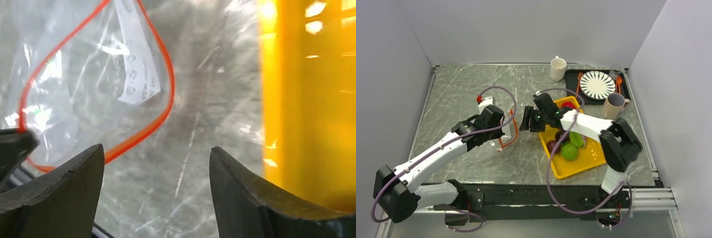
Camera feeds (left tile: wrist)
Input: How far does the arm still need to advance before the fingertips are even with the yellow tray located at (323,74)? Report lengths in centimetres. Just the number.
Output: 8.6
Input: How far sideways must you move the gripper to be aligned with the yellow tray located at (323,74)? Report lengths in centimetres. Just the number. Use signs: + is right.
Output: 12.5
